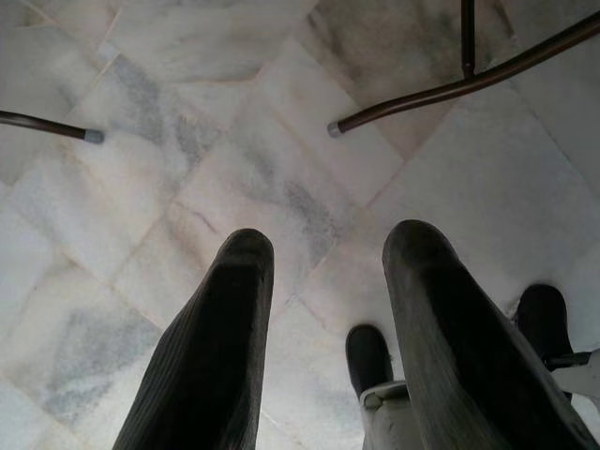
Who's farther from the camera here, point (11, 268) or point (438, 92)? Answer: point (11, 268)
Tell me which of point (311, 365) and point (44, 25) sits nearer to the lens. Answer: point (311, 365)
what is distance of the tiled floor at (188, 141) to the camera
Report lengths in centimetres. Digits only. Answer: 69.6
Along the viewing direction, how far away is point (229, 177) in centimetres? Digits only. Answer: 68.6
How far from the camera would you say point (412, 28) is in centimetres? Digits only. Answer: 67.8
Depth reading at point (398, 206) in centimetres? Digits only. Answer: 65.6
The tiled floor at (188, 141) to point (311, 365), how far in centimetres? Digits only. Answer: 45.5
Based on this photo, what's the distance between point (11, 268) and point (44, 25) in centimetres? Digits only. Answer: 48.5
